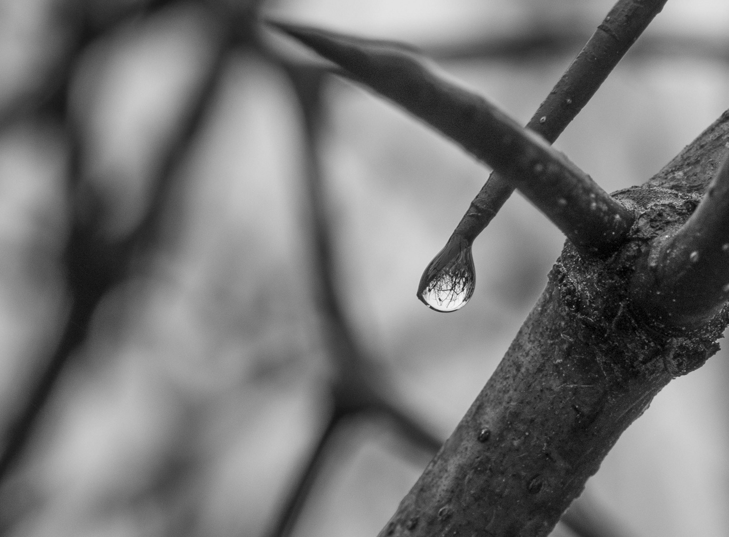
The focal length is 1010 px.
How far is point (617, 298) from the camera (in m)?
0.066
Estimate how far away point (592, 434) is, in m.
0.070
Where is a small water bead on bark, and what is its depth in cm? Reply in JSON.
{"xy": [449, 278], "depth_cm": 6.7}
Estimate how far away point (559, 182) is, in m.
0.057
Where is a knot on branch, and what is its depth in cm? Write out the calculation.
Position in the image: (622, 295)
Endpoints: (627, 189), (637, 377)
Size in pixels = √((637 - 627)² + (377 - 189)²) = 188 px
Physical size ≈ 1.2 cm
Depth = focal length × physical size / size in pixels = 1010 × 1.2 / 188 = 6.4 cm
